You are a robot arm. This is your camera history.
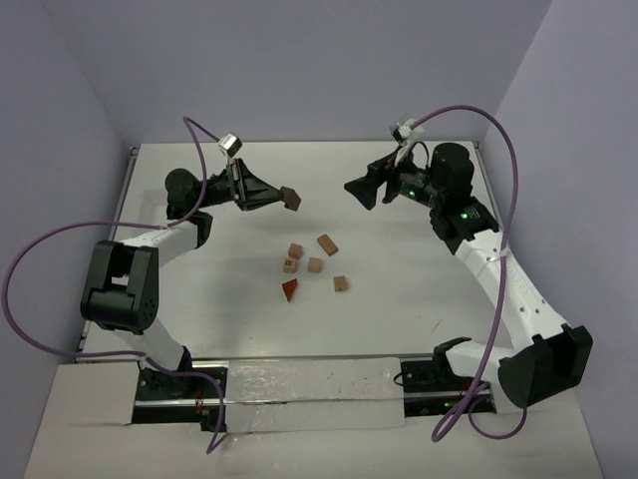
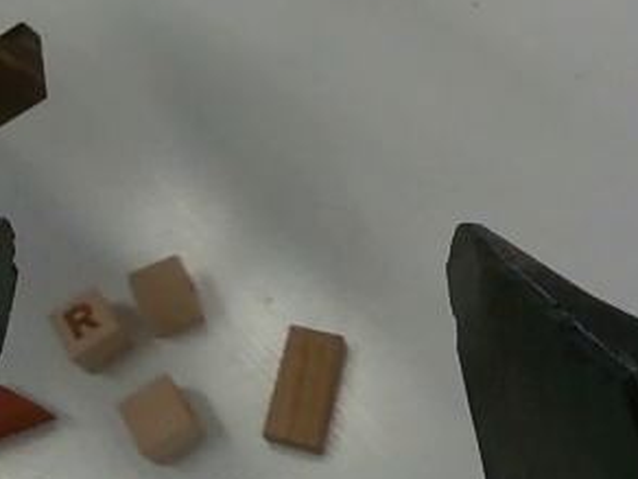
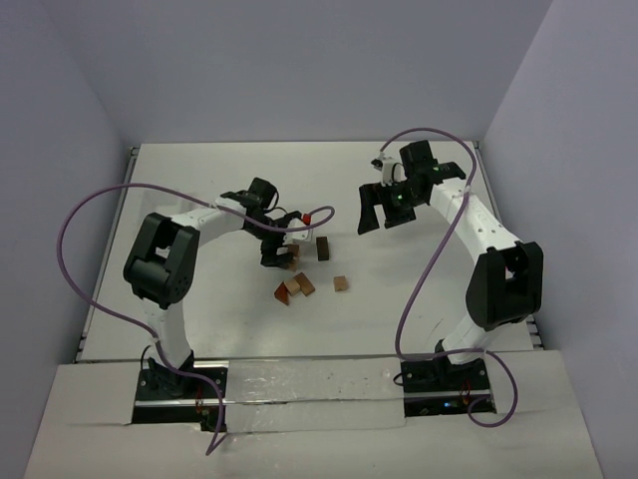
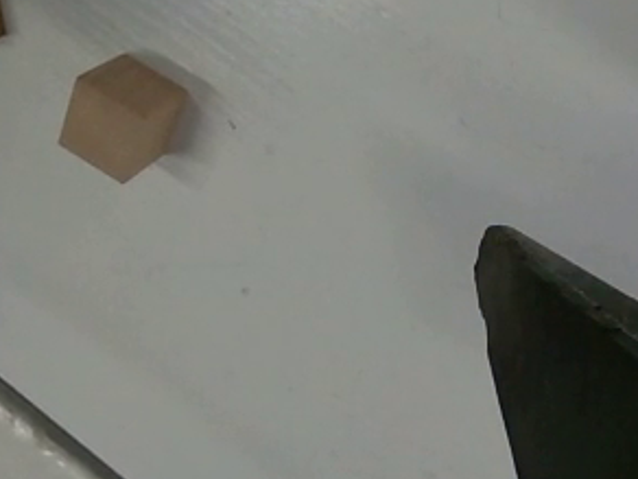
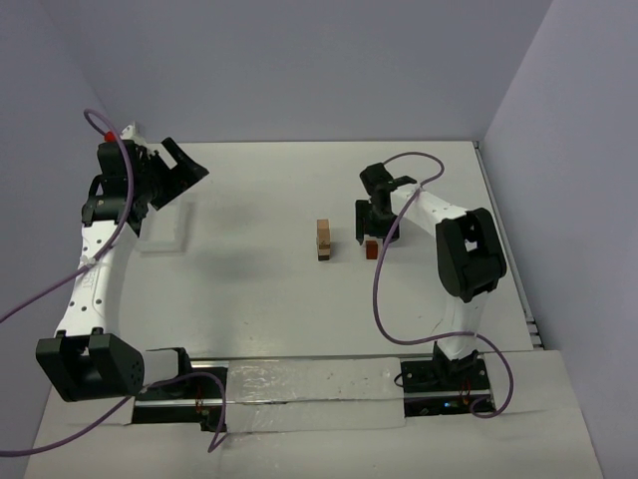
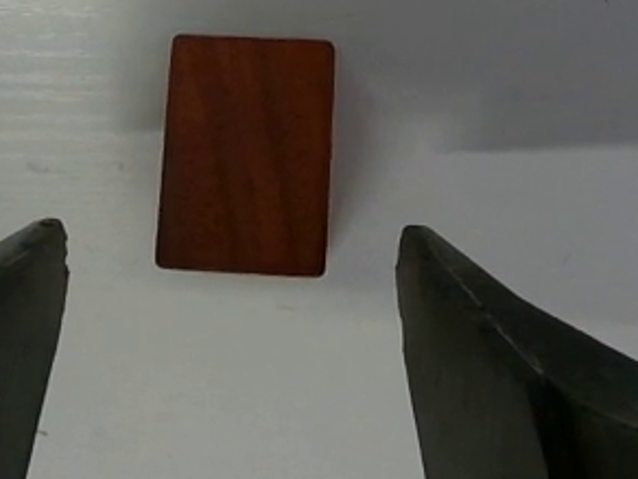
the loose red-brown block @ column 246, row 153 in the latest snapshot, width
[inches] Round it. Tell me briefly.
Just about 1 inch.
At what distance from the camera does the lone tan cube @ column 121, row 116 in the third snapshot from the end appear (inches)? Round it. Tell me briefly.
Approximately 11 inches.
